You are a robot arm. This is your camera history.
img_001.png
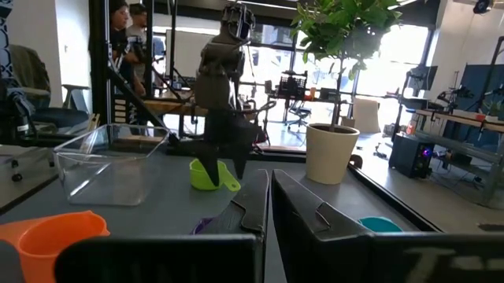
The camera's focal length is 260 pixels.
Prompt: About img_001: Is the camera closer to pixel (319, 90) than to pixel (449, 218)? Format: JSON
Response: {"answer": false}

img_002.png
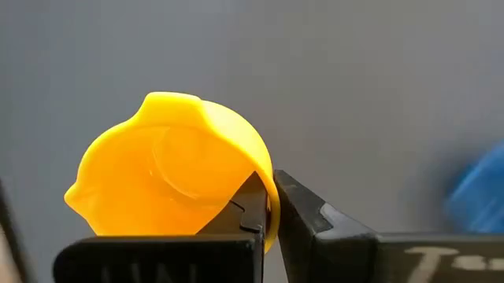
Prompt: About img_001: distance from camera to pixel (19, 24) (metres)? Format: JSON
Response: {"answer_m": 2.7}

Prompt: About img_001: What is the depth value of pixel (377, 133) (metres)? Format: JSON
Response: {"answer_m": 4.2}

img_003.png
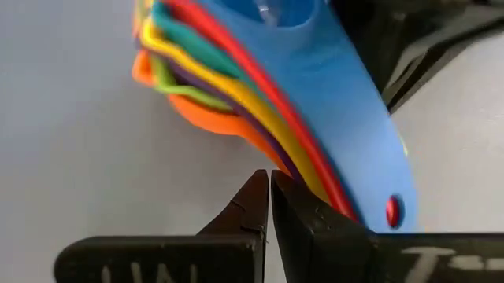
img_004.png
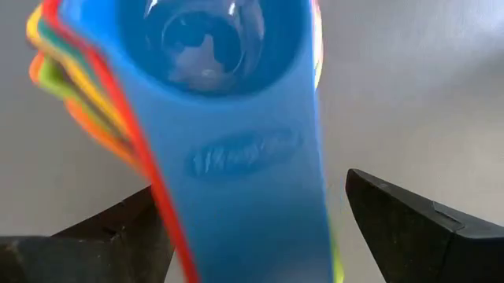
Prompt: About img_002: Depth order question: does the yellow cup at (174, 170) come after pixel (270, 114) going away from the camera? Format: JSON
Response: {"answer": false}

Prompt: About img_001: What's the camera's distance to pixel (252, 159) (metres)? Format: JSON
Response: {"answer_m": 0.8}

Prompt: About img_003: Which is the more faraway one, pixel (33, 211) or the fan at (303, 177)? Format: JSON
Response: {"answer": "pixel (33, 211)"}

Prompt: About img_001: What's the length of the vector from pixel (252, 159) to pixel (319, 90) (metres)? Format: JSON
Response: {"answer_m": 3.5}

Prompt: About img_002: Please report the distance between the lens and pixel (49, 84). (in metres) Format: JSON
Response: {"answer_m": 0.2}

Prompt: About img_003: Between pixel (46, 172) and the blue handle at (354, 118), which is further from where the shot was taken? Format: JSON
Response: {"answer": "pixel (46, 172)"}

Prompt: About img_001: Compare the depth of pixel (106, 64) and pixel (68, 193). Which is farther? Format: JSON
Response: {"answer": "pixel (106, 64)"}

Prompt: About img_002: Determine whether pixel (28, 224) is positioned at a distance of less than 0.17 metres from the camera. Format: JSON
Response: {"answer": false}

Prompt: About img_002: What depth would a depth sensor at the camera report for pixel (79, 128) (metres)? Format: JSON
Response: {"answer_m": 0.2}

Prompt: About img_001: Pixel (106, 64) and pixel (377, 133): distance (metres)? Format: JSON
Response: {"answer_m": 4.3}

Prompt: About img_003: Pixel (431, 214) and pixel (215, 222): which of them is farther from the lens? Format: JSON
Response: {"answer": "pixel (431, 214)"}

